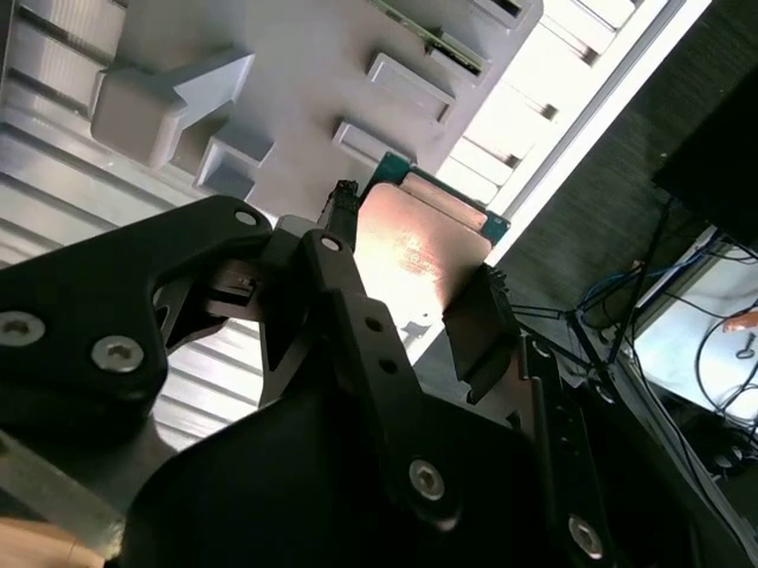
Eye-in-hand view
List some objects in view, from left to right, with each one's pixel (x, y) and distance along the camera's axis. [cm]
1. green circuit board: [392, 168]; 13.5 cm
2. green circuit board: [432, 40]; 27.2 cm

